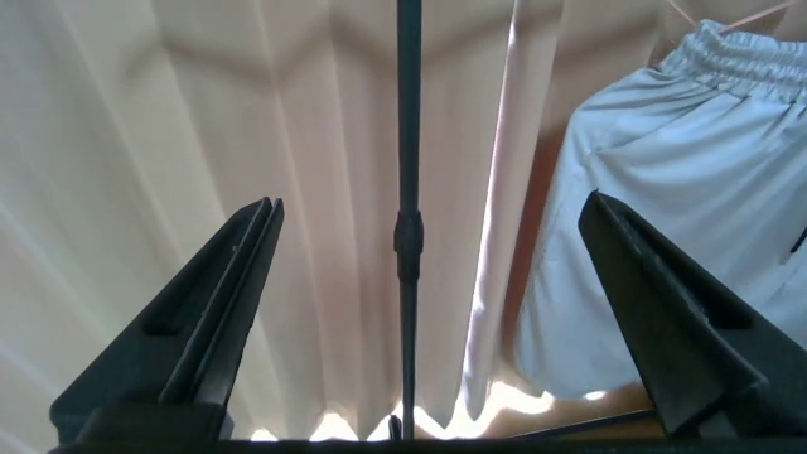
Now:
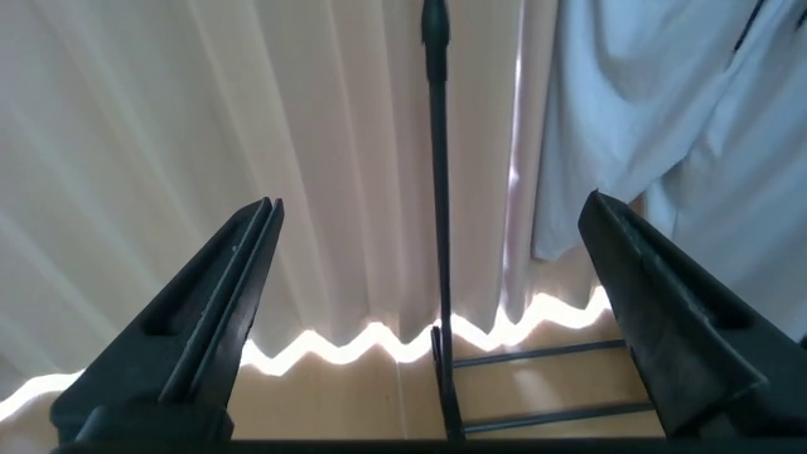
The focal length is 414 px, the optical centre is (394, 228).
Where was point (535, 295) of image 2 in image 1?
[494, 391]
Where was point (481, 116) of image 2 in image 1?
[450, 253]
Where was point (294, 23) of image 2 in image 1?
[256, 176]
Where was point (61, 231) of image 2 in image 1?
out of view
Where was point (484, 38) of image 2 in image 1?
[458, 191]
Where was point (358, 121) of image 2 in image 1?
[322, 254]
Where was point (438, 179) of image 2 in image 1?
[407, 354]
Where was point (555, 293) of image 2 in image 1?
[514, 387]
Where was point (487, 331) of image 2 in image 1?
[444, 425]
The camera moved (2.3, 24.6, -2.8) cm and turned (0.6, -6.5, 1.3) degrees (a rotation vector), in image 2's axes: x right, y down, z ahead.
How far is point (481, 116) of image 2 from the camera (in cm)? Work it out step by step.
Same point in image 1: (450, 253)
Lens distortion: small
With the camera's turn undone = (450, 253) rotated by (-0.6, 6.5, -1.3) degrees = (499, 256)
Shift in y = 256 - 116 = 140 px
Pixels from centre = 256 - 228 = 28 px
Depth = (focal length * move down - pixels from centre * move ahead) / shift = (414 * 24.6 - 28 * (-2.8)) / 140 = (10184.4 - (-78.4)) / 140 = 10262.8 / 140 = 73.3 cm
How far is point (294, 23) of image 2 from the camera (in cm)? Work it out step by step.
Same point in image 1: (256, 176)
Lens distortion: small
With the camera's turn undone = (256, 176) rotated by (-0.6, 6.5, -1.3) degrees = (306, 184)
Shift in y = 184 - 23 = 161 px
Pixels from centre = 184 - 228 = -44 px
Depth = (focal length * move down - pixels from centre * move ahead) / shift = (414 * 24.6 - (-44) * (-2.8)) / 161 = (10184.4 - 123.2) / 161 = 10061.2 / 161 = 62.5 cm
